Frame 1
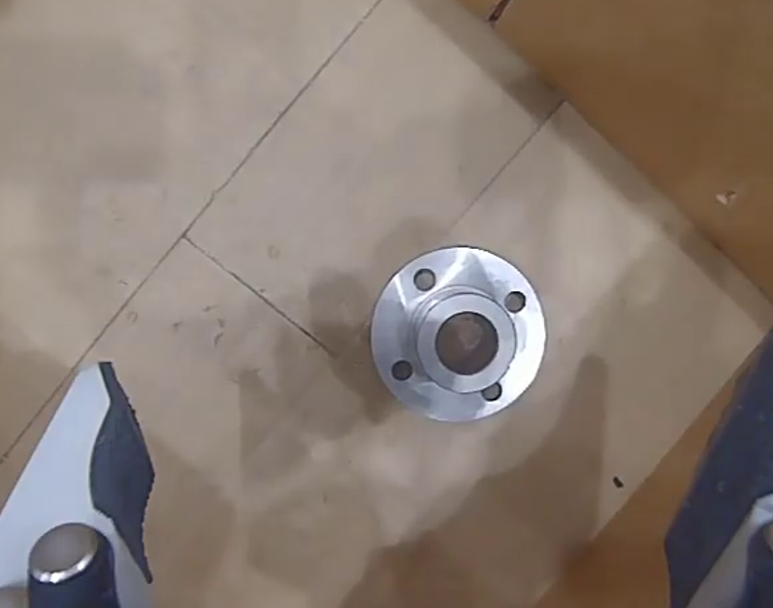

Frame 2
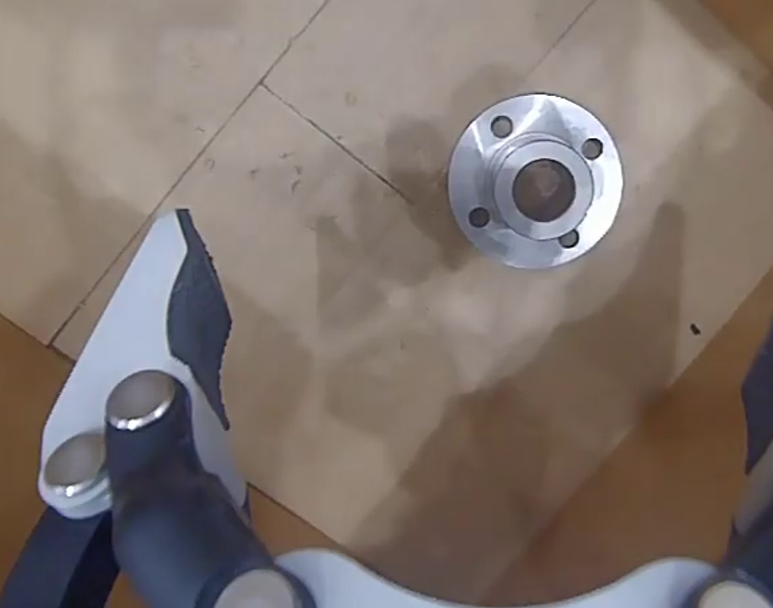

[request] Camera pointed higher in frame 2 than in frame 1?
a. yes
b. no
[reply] b
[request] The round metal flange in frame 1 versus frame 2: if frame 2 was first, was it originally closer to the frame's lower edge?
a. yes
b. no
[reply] b
